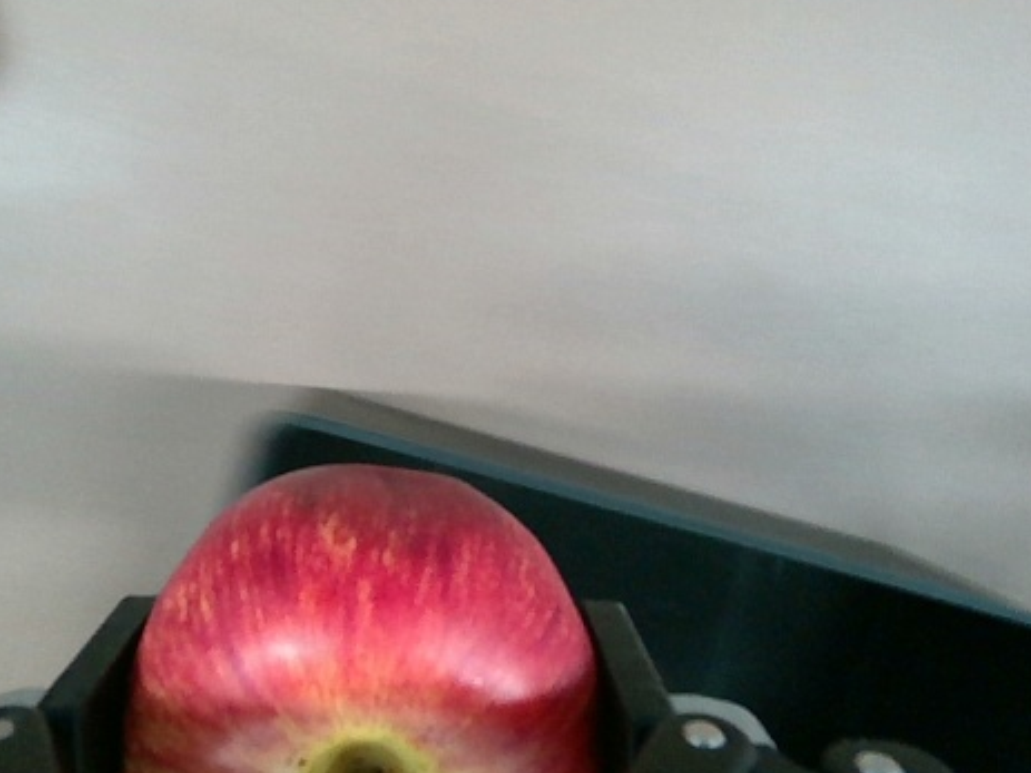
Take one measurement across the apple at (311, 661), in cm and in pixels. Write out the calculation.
Actual size ≈ 6.8 cm
Opposite edges: (136, 661), (595, 661)
Apparent size = 595 − 136 = 459 px
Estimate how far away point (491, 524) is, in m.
0.132
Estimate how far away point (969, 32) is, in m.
0.390
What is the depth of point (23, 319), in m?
0.377
